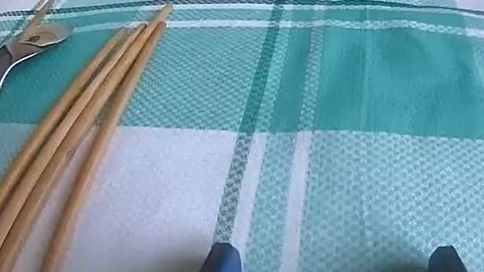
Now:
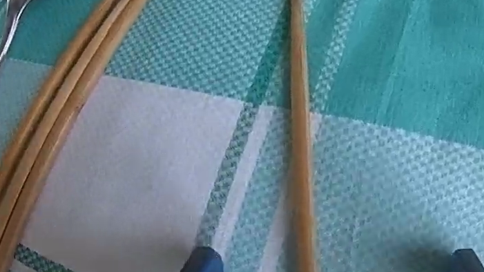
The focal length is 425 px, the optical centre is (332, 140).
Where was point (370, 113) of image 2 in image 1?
[353, 125]
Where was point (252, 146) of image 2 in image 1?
[252, 165]
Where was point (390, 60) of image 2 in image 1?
[359, 88]
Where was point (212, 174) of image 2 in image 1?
[218, 191]
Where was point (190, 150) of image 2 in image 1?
[193, 175]
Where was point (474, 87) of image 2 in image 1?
[432, 98]
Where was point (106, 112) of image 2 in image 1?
[101, 155]
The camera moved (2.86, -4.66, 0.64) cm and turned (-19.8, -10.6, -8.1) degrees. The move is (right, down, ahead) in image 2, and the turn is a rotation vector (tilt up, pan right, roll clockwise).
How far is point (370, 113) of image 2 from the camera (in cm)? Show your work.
Match in image 1: (353, 125)
Lens distortion: small
Corrected for the turn = (353, 125) rotated by (19.8, 10.6, 8.1) degrees = (452, -23)
Disparity in y = -23 − 113 = -136 px
Pixels from centre = -23 − 140 = -163 px
Depth = (focal length × move down − pixels from centre × move ahead) ÷ disparity = (425 × (-4.66) − (-163) × 0.64) ÷ (-136) = (-1980.5 − (-104.32)) ÷ (-136) = -1876.18 ÷ (-136) = 13.8 cm
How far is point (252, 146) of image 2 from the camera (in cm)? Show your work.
Match in image 1: (252, 165)
Lens distortion: small
Corrected for the turn = (252, 165) rotated by (19.8, 10.6, 8.1) degrees = (338, 9)
Disparity in y = 9 − 146 = -137 px
Pixels from centre = 9 − 140 = -131 px
Depth = (focal length × move down − pixels from centre × move ahead) ÷ disparity = (425 × (-4.66) − (-131) × 0.64) ÷ (-137) = (-1980.5 − (-83.84)) ÷ (-137) = -1896.66 ÷ (-137) = 13.8 cm
